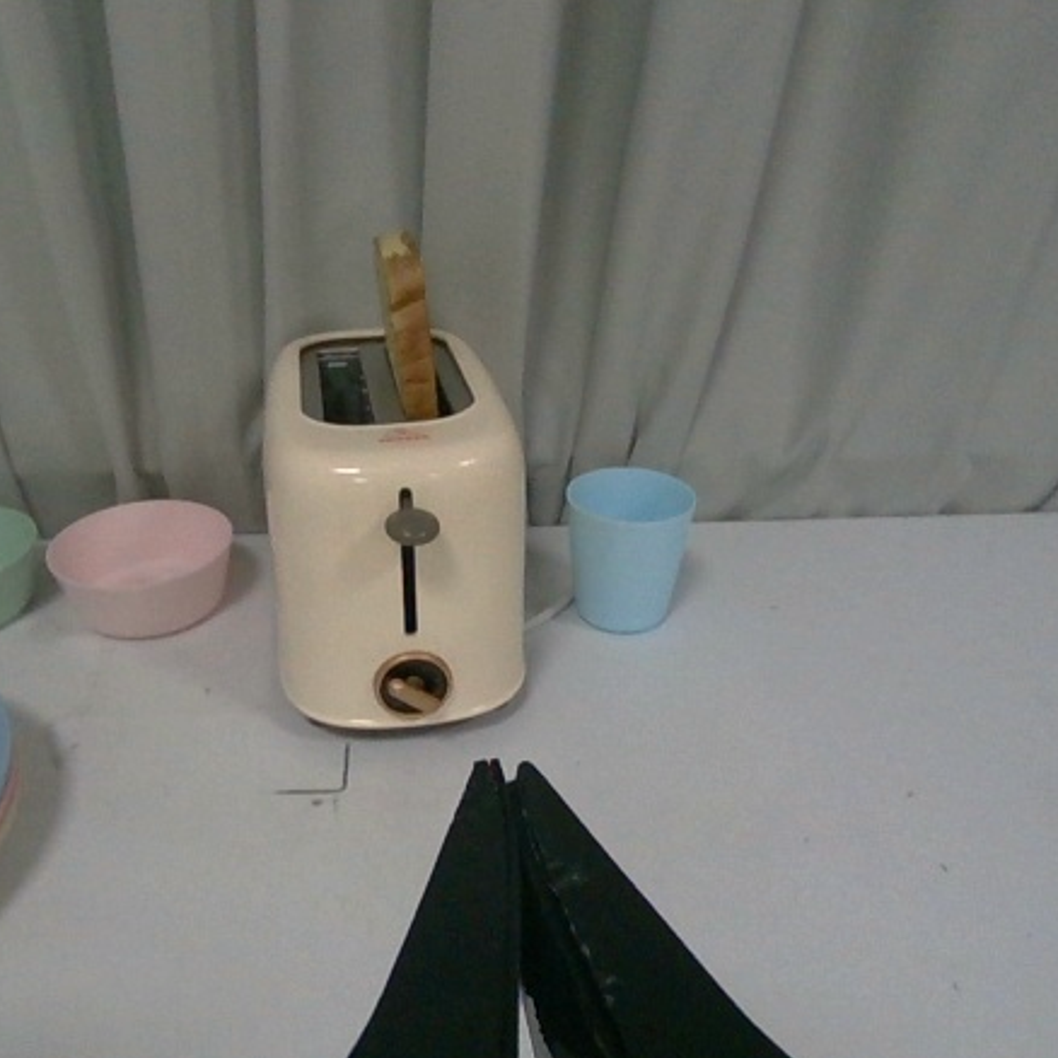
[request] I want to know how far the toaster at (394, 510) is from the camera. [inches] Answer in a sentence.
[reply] Seen from the camera, the toaster at (394, 510) lies at a depth of 17.3 inches.
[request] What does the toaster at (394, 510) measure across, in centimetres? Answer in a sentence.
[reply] The real width of the toaster at (394, 510) is roughly 12.3 centimetres.
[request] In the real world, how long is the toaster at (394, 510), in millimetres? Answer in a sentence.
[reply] The object referred to as the toaster at (394, 510) is roughly 195 millimetres long.
